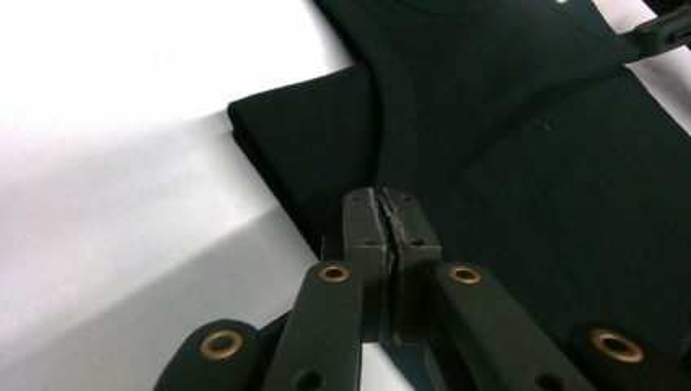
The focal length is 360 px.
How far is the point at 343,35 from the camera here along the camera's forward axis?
181mm

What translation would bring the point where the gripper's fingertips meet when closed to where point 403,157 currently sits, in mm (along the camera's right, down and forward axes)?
(14, -23, 33)

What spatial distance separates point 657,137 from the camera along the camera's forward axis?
0.957ft

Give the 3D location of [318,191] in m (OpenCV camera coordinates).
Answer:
(-0.009, -0.001, 0.117)

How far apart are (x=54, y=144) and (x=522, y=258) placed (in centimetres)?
19.0

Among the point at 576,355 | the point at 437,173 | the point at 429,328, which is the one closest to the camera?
the point at 576,355

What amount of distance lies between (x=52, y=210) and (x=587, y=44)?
1.111ft

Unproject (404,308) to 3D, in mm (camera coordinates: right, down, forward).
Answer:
(13, 26, 80)

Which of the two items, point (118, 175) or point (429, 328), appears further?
point (118, 175)

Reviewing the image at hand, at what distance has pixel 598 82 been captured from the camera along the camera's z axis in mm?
284

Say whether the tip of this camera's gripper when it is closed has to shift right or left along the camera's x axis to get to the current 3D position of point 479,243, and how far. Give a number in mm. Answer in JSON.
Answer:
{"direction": "right", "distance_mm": 51}

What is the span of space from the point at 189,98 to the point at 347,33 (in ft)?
0.288

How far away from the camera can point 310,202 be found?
0.375 feet

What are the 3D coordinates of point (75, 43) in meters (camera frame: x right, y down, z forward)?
(-0.095, -0.054, 0.123)

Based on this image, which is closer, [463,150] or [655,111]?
[463,150]

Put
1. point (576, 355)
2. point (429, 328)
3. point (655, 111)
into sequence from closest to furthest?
point (576, 355)
point (429, 328)
point (655, 111)

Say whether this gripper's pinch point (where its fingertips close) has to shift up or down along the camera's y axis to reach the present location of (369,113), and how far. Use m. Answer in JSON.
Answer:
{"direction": "up", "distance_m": 0.043}

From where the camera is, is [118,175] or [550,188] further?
[550,188]

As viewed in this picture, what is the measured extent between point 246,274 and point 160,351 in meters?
0.032

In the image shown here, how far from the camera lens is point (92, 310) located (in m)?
0.095

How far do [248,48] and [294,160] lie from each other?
69 millimetres

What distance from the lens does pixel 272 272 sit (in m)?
0.119

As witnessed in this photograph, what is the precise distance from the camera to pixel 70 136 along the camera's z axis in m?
0.111

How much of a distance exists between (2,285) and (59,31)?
0.088 meters

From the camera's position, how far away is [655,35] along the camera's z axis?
29.9 cm

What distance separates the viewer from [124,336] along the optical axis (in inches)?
3.78

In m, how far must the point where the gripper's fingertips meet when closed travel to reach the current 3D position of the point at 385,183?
0.023
